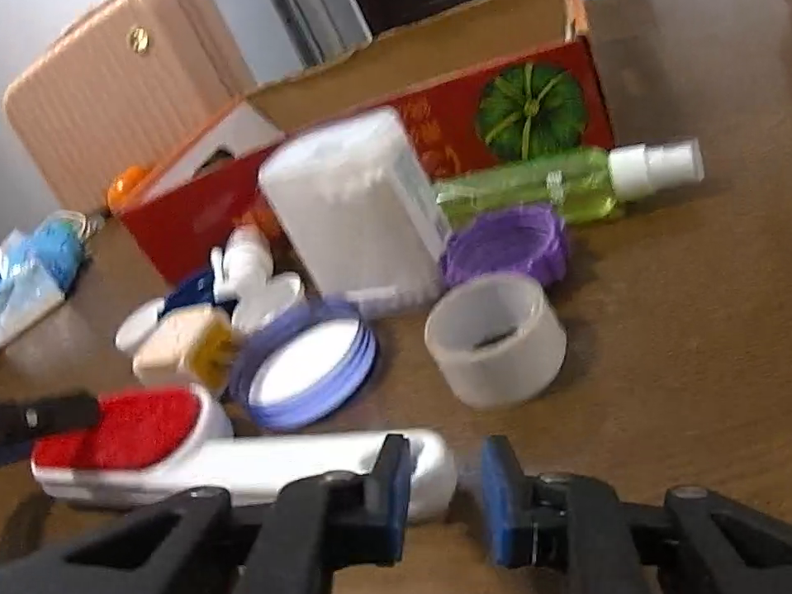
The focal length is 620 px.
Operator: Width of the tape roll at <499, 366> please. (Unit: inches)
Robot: roughly 1.6 inches
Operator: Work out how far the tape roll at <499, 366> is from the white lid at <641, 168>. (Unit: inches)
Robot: roughly 4.6 inches
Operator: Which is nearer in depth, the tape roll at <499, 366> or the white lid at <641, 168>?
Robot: the tape roll
